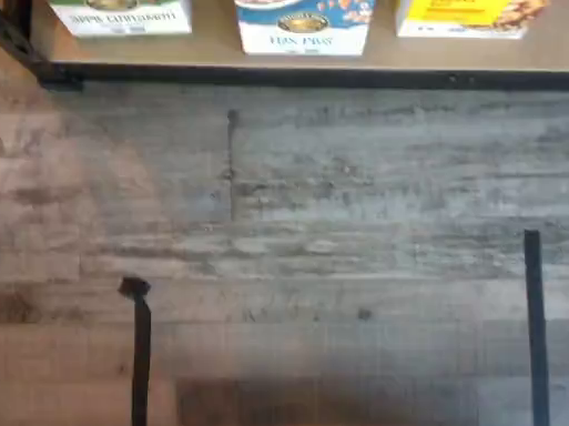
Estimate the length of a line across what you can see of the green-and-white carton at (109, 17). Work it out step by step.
Physical size ≈ 12.6 cm
Edge pixels: (59, 17), (190, 17)
Size in the image = 190 - 59 = 131 px
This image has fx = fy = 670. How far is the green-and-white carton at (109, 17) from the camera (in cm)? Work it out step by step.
Distance = focal length × physical size / size in the image = 670 × 12.6 / 131 = 64.4 cm
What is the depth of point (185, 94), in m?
0.792
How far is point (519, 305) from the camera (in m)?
0.780
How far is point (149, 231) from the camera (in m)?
0.788
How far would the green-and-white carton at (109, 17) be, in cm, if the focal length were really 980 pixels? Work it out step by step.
Distance = focal length × physical size / size in the image = 980 × 12.6 / 131 = 94.3 cm
